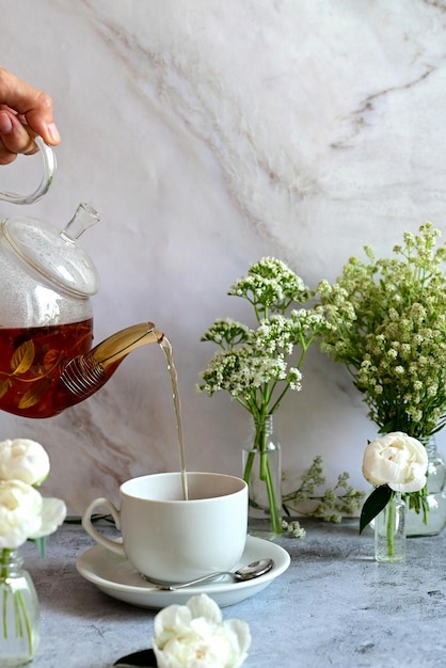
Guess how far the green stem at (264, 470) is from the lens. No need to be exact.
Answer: 113 centimeters.
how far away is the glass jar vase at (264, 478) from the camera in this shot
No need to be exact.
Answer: 113 centimeters.
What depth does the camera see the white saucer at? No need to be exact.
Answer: 95 centimeters.
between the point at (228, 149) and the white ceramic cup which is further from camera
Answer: The point at (228, 149).
